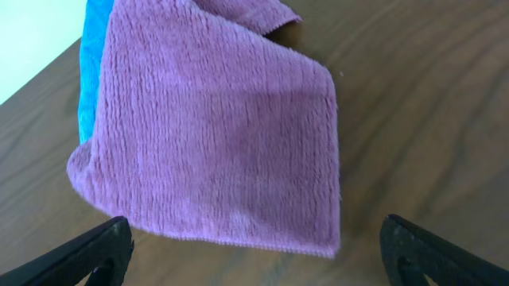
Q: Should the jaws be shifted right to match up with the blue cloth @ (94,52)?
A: nope
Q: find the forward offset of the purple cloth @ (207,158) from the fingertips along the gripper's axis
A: 83 millimetres
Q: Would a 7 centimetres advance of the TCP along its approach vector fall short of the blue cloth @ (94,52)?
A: yep
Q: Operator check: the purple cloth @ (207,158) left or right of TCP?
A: left
